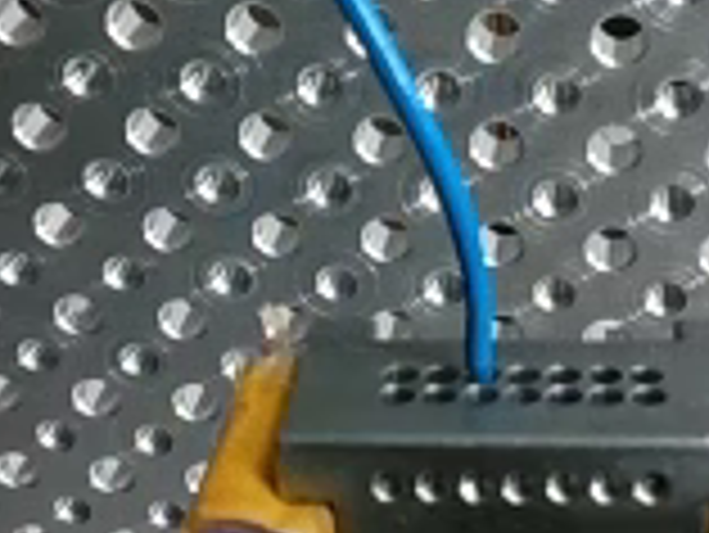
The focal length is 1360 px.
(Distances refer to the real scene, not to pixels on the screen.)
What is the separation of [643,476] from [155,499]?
0.650 feet

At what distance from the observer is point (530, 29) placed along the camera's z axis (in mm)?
216

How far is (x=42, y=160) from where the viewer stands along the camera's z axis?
248mm

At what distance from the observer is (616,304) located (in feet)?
0.797

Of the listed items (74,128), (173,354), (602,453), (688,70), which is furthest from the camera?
(173,354)

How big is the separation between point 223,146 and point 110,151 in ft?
0.067

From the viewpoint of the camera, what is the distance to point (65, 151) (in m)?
0.246

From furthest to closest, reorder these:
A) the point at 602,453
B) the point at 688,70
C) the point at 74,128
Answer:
the point at 74,128
the point at 688,70
the point at 602,453

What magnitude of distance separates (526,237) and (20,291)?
3.82 inches

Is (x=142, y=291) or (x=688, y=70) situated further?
(x=142, y=291)

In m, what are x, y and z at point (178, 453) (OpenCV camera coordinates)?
(-0.035, 0.038, 0.281)

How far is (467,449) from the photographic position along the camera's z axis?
108mm

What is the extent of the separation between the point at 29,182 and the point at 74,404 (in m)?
0.051

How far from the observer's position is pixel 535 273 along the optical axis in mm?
242

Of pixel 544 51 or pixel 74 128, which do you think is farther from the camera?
pixel 74 128

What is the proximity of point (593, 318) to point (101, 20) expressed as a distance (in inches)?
3.95

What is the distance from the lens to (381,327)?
256 mm

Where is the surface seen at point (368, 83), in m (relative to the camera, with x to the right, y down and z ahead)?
(0.002, -0.030, 0.226)

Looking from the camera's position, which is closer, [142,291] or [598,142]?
[598,142]

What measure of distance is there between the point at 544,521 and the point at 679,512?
0.011m

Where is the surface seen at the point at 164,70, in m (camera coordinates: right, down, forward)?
(-0.032, -0.033, 0.233)

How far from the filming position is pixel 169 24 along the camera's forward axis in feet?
0.748

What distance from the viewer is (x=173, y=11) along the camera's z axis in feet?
0.743
